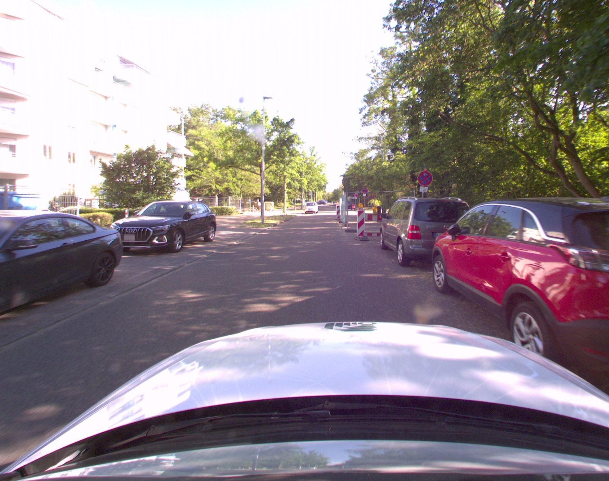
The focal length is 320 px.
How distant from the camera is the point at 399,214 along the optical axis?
7.75 m

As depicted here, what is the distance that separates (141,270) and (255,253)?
9.79 feet

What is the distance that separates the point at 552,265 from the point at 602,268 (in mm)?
324

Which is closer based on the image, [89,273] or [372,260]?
[89,273]

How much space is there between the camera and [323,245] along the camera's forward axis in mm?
11361

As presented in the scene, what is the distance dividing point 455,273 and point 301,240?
353 inches

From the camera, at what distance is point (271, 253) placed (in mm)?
9895

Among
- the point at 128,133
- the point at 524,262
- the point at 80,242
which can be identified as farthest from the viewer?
the point at 128,133

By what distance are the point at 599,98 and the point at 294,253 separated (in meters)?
7.77

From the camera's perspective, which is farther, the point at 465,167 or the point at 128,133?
the point at 128,133

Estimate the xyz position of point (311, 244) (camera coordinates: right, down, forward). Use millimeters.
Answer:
(308, 104, 11789)

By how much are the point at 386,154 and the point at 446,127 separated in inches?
445

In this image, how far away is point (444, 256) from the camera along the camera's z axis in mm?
4903

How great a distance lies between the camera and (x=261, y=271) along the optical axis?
293 inches

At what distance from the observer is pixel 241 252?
10522 millimetres

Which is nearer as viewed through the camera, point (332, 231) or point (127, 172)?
point (332, 231)

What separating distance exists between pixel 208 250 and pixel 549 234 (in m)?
9.99

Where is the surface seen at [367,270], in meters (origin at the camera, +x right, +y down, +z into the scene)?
(1.42, 0.64, 7.06)

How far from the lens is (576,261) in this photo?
89.6 inches

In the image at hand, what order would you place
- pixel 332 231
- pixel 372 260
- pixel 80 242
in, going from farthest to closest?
pixel 332 231, pixel 372 260, pixel 80 242

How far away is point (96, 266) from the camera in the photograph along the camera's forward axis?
6.68 m

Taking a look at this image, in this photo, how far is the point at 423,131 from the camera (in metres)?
17.5

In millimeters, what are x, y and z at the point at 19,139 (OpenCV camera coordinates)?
(-19917, -7205, 24843)
